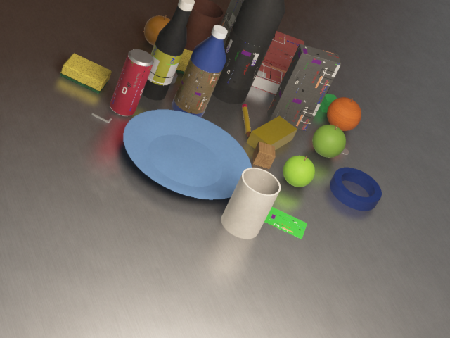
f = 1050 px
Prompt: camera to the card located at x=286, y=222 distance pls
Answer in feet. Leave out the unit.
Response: 6.7

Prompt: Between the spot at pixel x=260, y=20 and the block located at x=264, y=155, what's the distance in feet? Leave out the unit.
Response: 0.9

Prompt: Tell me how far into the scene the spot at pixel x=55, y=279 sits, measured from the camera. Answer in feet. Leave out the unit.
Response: 5.6

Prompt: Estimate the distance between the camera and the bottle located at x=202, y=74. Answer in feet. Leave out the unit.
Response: 6.9

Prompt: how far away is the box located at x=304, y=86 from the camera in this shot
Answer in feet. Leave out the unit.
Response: 7.3

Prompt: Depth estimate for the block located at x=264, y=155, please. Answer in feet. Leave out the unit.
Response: 7.0

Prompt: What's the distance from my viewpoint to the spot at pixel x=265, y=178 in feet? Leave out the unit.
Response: 6.4

